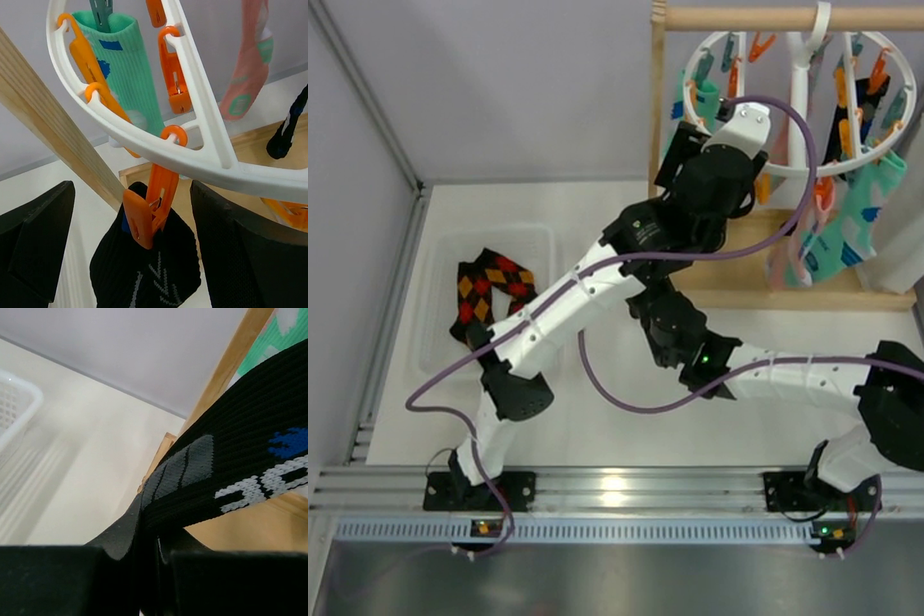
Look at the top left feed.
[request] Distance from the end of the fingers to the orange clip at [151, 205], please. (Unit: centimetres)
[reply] ~2.3 centimetres
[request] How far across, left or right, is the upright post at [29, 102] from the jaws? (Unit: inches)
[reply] 3.0 inches left
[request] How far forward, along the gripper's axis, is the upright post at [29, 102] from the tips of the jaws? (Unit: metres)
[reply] ~0.067 metres
